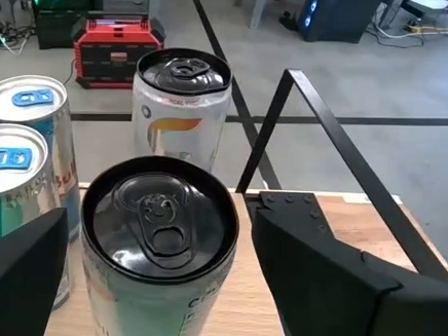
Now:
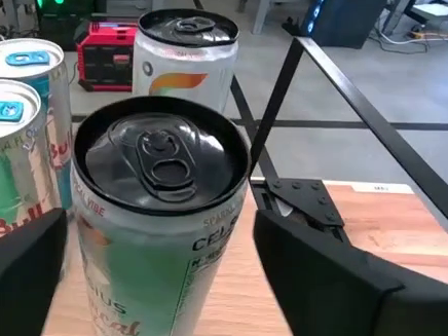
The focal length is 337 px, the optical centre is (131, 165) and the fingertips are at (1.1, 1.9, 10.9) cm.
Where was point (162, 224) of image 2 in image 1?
[161, 291]
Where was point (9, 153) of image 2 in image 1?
[20, 200]
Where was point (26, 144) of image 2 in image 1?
[35, 190]
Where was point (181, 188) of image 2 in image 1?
[178, 254]
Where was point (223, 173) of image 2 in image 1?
[215, 236]
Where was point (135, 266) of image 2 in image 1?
[136, 318]
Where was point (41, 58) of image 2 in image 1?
[45, 97]
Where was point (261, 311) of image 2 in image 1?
[254, 328]
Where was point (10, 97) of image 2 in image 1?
[19, 142]
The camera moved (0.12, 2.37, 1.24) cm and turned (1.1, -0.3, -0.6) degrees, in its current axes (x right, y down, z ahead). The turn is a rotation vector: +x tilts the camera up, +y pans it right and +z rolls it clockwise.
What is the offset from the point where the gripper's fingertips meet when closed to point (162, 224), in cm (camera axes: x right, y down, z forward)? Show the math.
In image 1: (161, 291)
Lens distortion: small
Without the rotation = (161, 291) rotated by (-1.1, 0.3, 0.6) degrees = (162, 299)
Shift in y = 299 - 224 = 75 px
Pixels from centre = 299 - 165 = 134 px
Depth = (focal length * move down - pixels from centre * move ahead) / shift = (337 * 2.37 - 134 * 1.24) / 75 = (798.69 - 166.16) / 75 = 632.53 / 75 = 8.4 cm
Right of the camera = (x - centre x) * depth / focal length = (162 - 131) * 8.4 / 337 = 0.8 cm
Down from the camera = (y - centre y) * depth / focal length = (224 - 165) * 8.4 / 337 = 1.5 cm
Offset = (right, down, depth) - fingertips = (0.8, 1.5, 8.4) - (1.1, 1.9, 10.9) = (-0.3, -0.4, -2.5) cm
Would closing now pinch that exact spot? maybe
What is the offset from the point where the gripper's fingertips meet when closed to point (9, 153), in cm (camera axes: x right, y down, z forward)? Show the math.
In image 1: (20, 200)
Lens distortion: small
Without the rotation = (20, 200) rotated by (-1.1, 0.3, 0.6) degrees = (21, 205)
Shift in y = 205 - 153 = 52 px
Pixels from centre = 205 - 165 = 40 px
Depth = (focal length * move down - pixels from centre * move ahead) / shift = (337 * 2.37 - 40 * 1.24) / 52 = (798.69 - 49.6) / 52 = 749.09 / 52 = 14.4 cm
Right of the camera = (x - centre x) * depth / focal length = (9 - 131) * 14.4 / 337 = -5.2 cm
Down from the camera = (y - centre y) * depth / focal length = (153 - 165) * 14.4 / 337 = -0.5 cm
Offset = (right, down, depth) - fingertips = (-5.2, -0.5, 14.4) - (1.1, 1.9, 10.9) = (-6.3, -2.4, 3.5) cm
Would closing now pinch that exact spot? no
